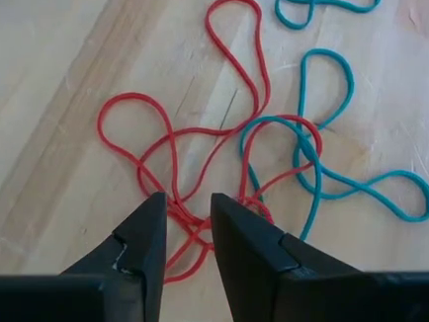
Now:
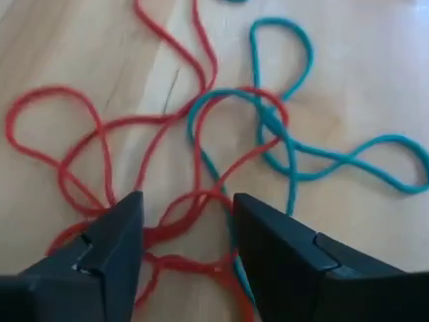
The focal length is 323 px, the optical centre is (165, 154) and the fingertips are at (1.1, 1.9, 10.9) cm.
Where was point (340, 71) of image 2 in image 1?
[373, 106]
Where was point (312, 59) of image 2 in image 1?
[352, 93]
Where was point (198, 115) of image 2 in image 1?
[248, 134]
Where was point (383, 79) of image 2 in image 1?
[409, 118]
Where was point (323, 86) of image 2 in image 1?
[356, 118]
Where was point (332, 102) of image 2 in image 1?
[361, 134]
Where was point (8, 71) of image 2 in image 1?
[99, 74]
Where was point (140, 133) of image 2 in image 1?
[201, 143]
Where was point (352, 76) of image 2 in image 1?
[383, 112]
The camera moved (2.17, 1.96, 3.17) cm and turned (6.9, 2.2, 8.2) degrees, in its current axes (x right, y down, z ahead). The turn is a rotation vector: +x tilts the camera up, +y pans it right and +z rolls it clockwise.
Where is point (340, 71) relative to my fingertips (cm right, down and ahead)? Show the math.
Same point in image 1: (373, 106)
Lens distortion: small
With the camera's turn undone = (373, 106) rotated by (-6.9, -2.2, -8.2) degrees = (347, 119)
Disparity in y = 119 - 71 = 48 px
Pixels from centre = 119 - 154 = -35 px
Depth = (focal length · move down - pixels from centre · move ahead) / disparity = (323 · 1.96 - (-35) · 3.17) / 48 = (633.08 - (-110.95)) / 48 = 744.03 / 48 = 15.5 cm
Right of the camera = (x - centre x) · depth / focal length = (340 - 165) · 15.5 / 323 = 8.4 cm
Down from the camera = (y - centre y) · depth / focal length = (71 - 154) · 15.5 / 323 = -4.0 cm
From the fingertips = (right, down, depth) - fingertips = (8.4, -4.0, 15.5) - (1.1, 1.9, 10.9) = (7.3, -5.9, 4.6) cm
If I closed now, would that point be between the fingertips? no
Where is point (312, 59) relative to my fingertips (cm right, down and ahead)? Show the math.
Same point in image 1: (352, 93)
Lens distortion: small
With the camera's turn undone = (352, 93) rotated by (-6.9, -2.2, -8.2) degrees = (325, 109)
Disparity in y = 109 - 59 = 50 px
Pixels from centre = 109 - 154 = -45 px
Depth = (focal length · move down - pixels from centre · move ahead) / disparity = (323 · 1.96 - (-45) · 3.17) / 50 = (633.08 - (-142.65)) / 50 = 775.73 / 50 = 15.5 cm
Right of the camera = (x - centre x) · depth / focal length = (312 - 165) · 15.5 / 323 = 7.1 cm
Down from the camera = (y - centre y) · depth / focal length = (59 - 154) · 15.5 / 323 = -4.6 cm
From the fingertips = (right, down, depth) - fingertips = (7.1, -4.6, 15.5) - (1.1, 1.9, 10.9) = (6.0, -6.5, 4.6) cm
If I closed now, would that point be between the fingertips? no
